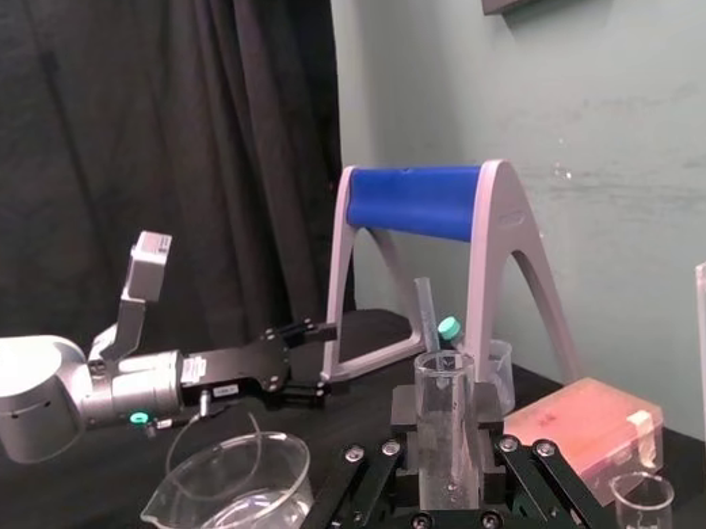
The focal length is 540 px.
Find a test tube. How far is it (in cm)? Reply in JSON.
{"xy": [439, 488], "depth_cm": 14.8}
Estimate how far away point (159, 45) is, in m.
1.204
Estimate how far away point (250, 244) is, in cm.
114.6
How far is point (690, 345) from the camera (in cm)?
76.2
